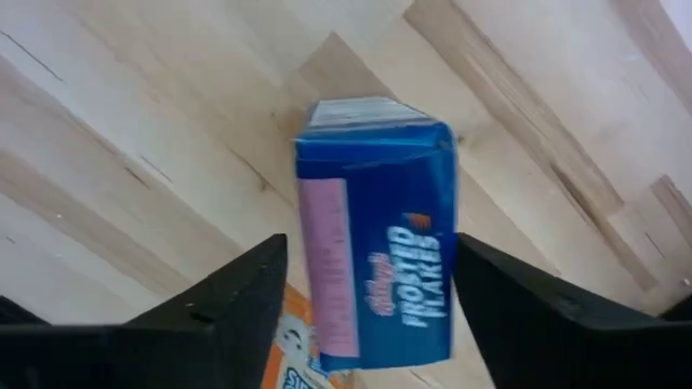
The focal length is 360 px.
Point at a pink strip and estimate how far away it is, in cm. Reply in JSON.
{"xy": [322, 192], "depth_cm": 9.2}
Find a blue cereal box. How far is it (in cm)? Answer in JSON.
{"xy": [375, 152], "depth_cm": 9.0}
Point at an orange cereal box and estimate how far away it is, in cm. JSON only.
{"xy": [294, 372], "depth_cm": 18.2}
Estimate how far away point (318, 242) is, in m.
0.097
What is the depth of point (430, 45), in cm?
19.4
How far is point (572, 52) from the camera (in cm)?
19.5
